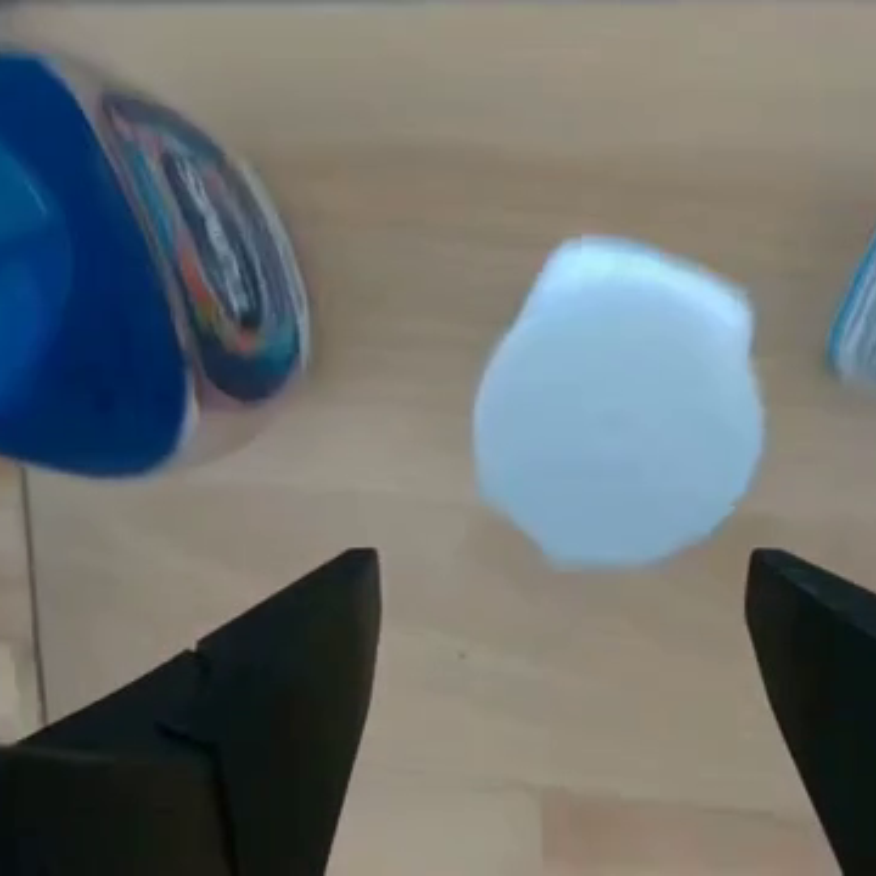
1. If someone pokes the right side of the blue bottle at (52,239) from the camera's perspective, does it slide closer or farther with respect to the white bottle at (619,405)?
farther
2. A point further along the ray from the white bottle at (619,405) past the blue bottle at (52,239) lies on which side of the blue bottle at (52,239), right or left?
left
3. Printing this photo line by line beginning at the top, would the blue bottle at (52,239) start printing earlier than the white bottle at (619,405)?
yes
